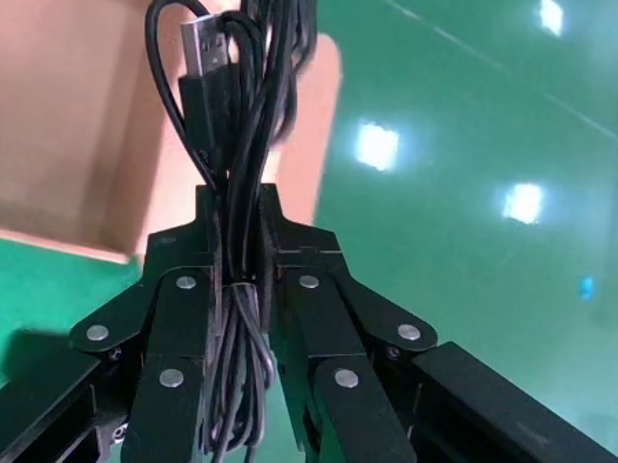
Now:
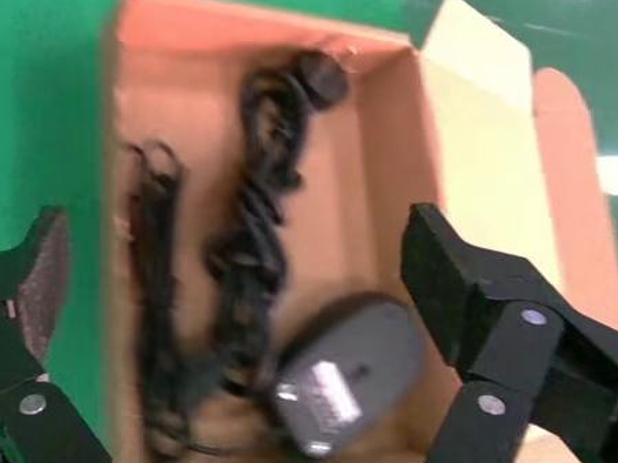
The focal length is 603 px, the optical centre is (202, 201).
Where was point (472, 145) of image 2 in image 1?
hidden
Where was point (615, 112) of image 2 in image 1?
[374, 86]
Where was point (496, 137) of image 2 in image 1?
hidden
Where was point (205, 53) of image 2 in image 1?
out of view
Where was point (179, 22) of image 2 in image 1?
out of view
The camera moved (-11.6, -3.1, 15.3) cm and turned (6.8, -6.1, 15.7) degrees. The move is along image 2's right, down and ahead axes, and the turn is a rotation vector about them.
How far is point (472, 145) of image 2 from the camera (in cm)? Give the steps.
Match in image 1: hidden, so can't triangulate
Estimated depth ≈ 37.0 cm
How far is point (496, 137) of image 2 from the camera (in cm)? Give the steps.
Match in image 1: hidden, so can't triangulate
Estimated depth ≈ 38.3 cm
